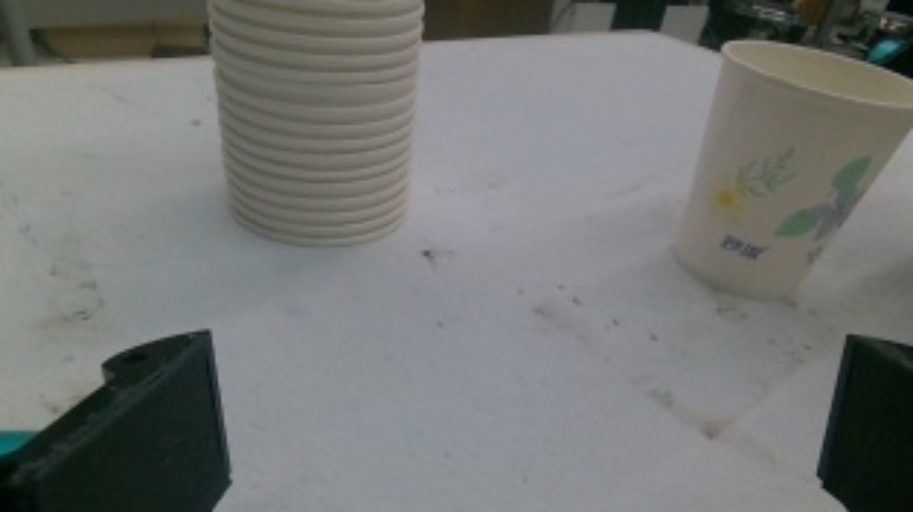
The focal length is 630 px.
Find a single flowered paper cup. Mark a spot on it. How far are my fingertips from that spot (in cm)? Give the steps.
Where the fingertips would meet: pixel (519, 390), depth ≈ 11.4 cm
Single flowered paper cup: pixel (803, 167), depth ≈ 21.8 cm
Forward = object depth - fingertip depth = 21.8 - 11.4 = 10.4 cm
Right of the fingertips ≈ 10.8 cm
Down from the fingertips ≈ -7.1 cm
Straight-line distance = √(forward² + right² + down²) = √(10.4² + 10.8² + (-7.1)²) = 16.6 cm
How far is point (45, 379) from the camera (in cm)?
16.8
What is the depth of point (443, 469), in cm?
16.3
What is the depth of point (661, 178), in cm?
34.4
